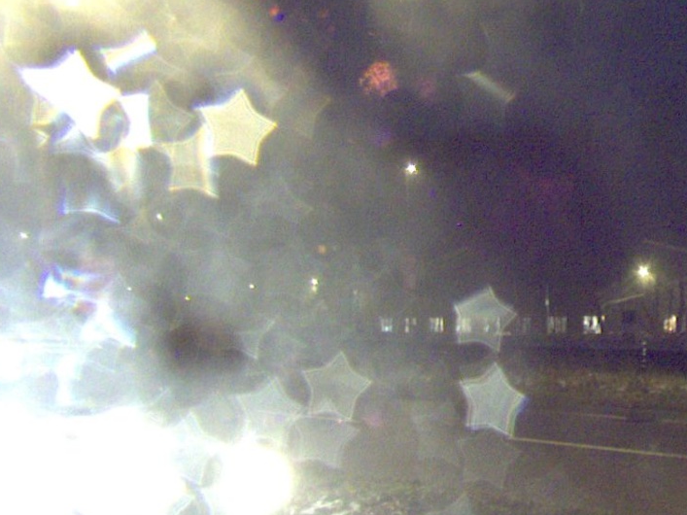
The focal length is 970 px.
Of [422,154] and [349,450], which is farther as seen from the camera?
[422,154]

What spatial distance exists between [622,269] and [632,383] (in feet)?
146

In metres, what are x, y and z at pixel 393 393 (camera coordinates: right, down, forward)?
(1.02, 2.63, 19.43)

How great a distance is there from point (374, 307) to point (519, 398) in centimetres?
5600

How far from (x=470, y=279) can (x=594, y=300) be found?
28.7 feet

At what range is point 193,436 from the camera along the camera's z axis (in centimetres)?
548

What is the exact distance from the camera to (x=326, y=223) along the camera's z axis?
77.6 metres

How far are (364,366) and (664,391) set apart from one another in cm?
1054

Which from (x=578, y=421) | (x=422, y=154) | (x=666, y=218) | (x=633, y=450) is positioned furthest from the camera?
(x=422, y=154)

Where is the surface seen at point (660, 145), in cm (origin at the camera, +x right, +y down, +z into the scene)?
(2116, -746, 6290)

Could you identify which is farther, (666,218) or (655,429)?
(666,218)

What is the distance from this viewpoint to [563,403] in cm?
1577

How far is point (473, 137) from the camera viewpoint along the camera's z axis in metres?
65.4

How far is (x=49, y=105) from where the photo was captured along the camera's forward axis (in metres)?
12.6

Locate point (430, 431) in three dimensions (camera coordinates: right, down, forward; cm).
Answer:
(118, 229, 1302)

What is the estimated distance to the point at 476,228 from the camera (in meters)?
78.0

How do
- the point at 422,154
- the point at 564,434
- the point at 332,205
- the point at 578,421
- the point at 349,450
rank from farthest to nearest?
the point at 332,205
the point at 422,154
the point at 578,421
the point at 564,434
the point at 349,450

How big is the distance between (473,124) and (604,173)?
32.2ft

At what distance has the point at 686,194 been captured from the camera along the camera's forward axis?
51.8 meters

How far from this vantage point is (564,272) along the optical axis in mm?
61113

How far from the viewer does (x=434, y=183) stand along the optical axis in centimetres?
6995

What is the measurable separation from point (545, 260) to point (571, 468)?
52034mm

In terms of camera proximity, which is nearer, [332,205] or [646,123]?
[646,123]
